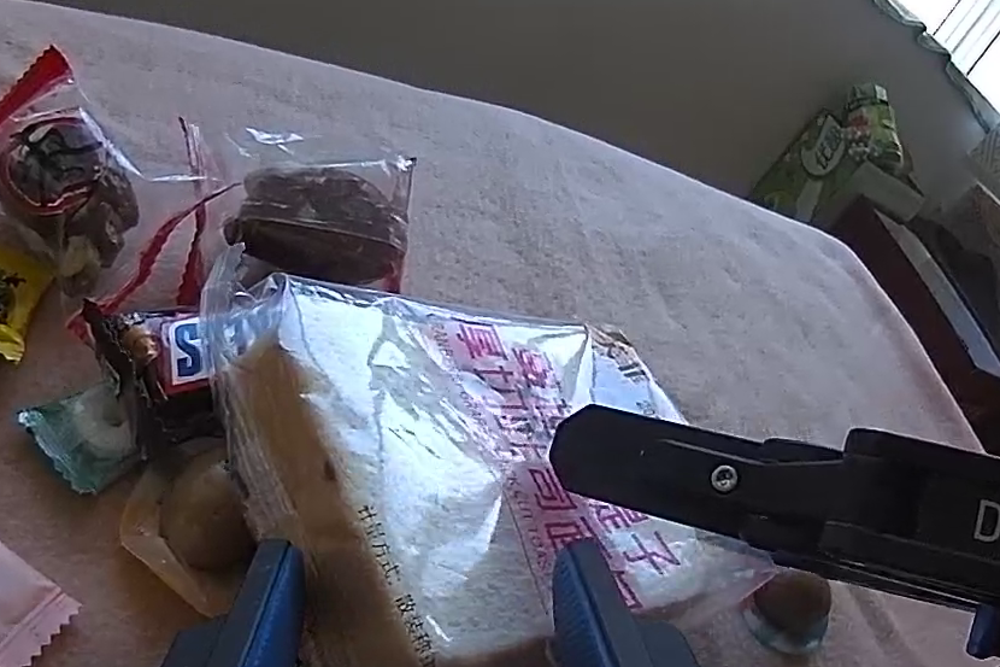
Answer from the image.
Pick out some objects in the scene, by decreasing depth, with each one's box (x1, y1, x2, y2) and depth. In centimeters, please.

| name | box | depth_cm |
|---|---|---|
| green snack bag | [846, 83, 908, 176] | 83.2 |
| red clear snack packet | [184, 121, 414, 293] | 19.5 |
| brown chocolate bar | [81, 302, 223, 454] | 15.1 |

